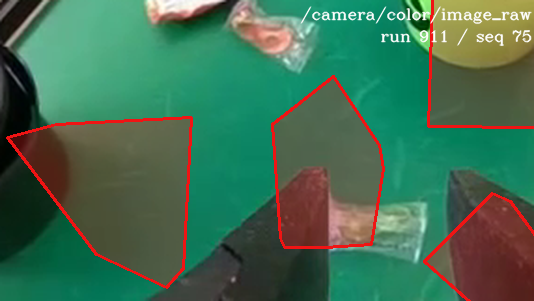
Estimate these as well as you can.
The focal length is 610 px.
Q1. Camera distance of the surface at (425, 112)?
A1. The surface at (425, 112) sits 41.9 centimetres from the camera.

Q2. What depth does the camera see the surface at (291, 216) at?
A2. Relative to the camera, the surface at (291, 216) sits at a depth of 8.6 centimetres.

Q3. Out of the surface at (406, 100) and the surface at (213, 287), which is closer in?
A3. For the surface at (406, 100) versus the surface at (213, 287), closer to the camera is the surface at (213, 287).

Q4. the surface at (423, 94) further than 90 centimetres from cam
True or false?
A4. false

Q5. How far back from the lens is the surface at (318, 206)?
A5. The camera sees the surface at (318, 206) at a depth of 9.0 centimetres.

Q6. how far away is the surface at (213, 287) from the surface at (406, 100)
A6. The straight-line distance between the surface at (406, 100) and the surface at (213, 287) is 37.6 centimetres.

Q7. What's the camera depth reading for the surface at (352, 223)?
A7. The surface at (352, 223) is at a depth of 39.4 centimetres.

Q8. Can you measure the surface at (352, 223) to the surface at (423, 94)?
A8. distance from the surface at (352, 223) to the surface at (423, 94) is roughly 10.8 centimetres

